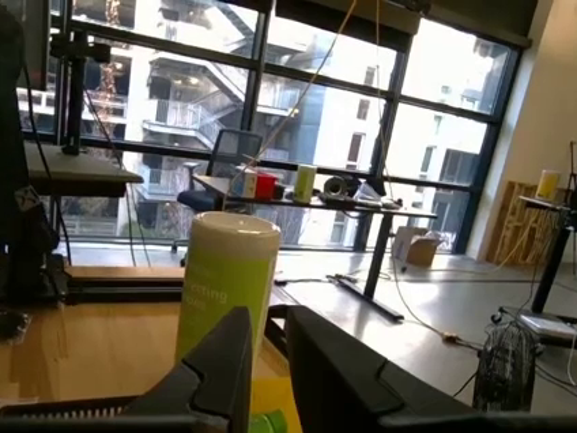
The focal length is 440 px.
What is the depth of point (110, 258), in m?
3.207
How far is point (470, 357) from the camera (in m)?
2.859
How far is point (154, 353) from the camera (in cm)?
62.5
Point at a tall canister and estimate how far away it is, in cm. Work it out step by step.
Pixel: (225, 285)
Opposite edges: (183, 284), (270, 297)
Apparent span = sqrt((270 - 183)^2 + (297 - 284)^2) = 88 px
Physical span: about 10.1 cm
Distance = focal length * physical span / apparent span = 440 * 10.1 / 88 = 50.5 cm
